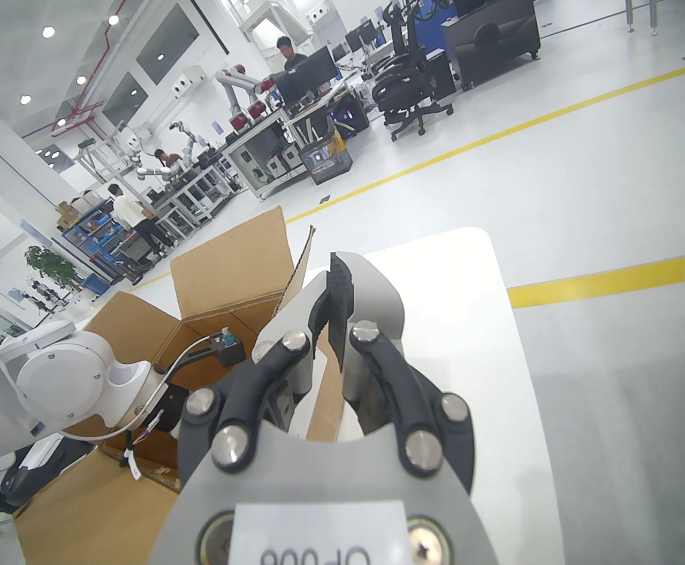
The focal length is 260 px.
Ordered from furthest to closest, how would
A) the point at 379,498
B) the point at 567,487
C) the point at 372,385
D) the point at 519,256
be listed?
the point at 519,256
the point at 567,487
the point at 372,385
the point at 379,498

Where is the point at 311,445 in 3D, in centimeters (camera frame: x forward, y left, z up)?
(5.9, 0.4, -3.9)

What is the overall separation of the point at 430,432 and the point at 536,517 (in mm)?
270

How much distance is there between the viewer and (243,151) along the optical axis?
141.07 inches

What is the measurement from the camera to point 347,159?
299.9 cm

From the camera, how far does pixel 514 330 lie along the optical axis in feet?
1.05

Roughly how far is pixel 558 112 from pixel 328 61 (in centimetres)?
244.6

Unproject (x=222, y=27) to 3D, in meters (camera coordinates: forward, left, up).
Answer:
(3.918, 1.704, 4.081)

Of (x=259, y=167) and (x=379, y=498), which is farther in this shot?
(x=259, y=167)

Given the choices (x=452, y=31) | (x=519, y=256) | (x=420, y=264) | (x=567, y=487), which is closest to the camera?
(x=420, y=264)

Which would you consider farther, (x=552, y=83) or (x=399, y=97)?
(x=399, y=97)

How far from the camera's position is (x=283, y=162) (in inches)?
142.98

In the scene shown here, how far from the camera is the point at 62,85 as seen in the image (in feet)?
12.29

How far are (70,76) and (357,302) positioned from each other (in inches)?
253.59

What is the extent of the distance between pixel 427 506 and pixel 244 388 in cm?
5.1

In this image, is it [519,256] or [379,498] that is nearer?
[379,498]

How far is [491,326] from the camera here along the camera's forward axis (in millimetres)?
340

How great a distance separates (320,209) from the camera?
265.6cm

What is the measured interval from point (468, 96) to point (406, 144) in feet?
2.89

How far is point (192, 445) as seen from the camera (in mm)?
61

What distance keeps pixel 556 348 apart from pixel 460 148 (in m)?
1.73

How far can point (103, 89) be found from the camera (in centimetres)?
444.2

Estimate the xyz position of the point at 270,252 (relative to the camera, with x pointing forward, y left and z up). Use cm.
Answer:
(40.3, 9.1, 3.7)
